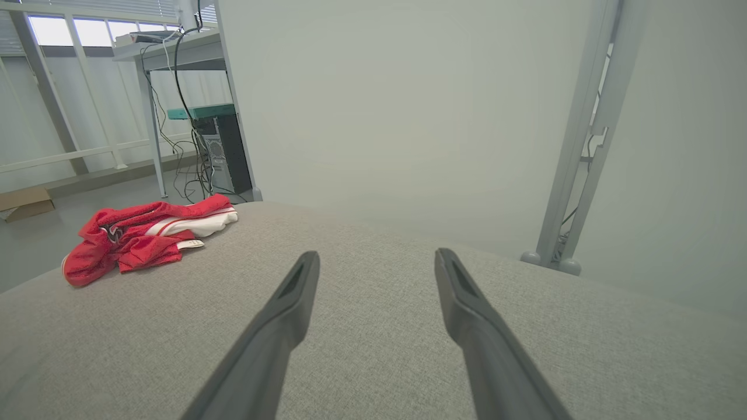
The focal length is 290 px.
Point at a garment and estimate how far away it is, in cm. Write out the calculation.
Position in the image: (136, 237)
Edge pixels: (140, 205), (155, 265)
Size in the image = √((155 - 140)² + (265 - 205)²) = 62 px
Physical size ≈ 7.9 cm
Distance = focal length × physical size / size in the image = 290 × 7.9 / 62 = 37.0 cm
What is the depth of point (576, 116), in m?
0.494
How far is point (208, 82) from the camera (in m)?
1.933
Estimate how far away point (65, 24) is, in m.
1.337
